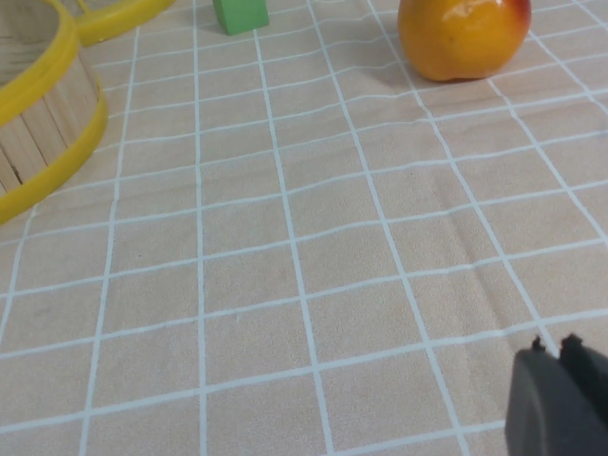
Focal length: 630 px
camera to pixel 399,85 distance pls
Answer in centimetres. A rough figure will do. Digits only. 42
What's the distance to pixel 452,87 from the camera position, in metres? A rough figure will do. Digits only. 0.41
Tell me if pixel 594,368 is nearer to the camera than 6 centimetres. no
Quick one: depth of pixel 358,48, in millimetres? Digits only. 466
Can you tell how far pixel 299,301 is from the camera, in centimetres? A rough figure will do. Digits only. 29
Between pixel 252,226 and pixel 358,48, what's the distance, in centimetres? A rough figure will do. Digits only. 20
